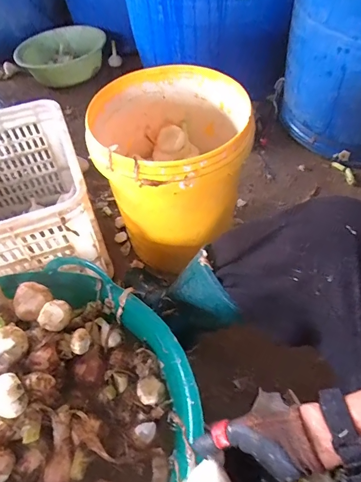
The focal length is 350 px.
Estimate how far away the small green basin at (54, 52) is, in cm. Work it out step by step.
Edge pixels: (15, 62), (106, 38)
Real span: about 36.2 cm
Apparent span = sqrt((106 - 15)^2 + (62 - 38)^2) = 94 px
Distance from the camera = focal length * real span / apparent span = 350 * 36.2 / 94 = 134.8 cm
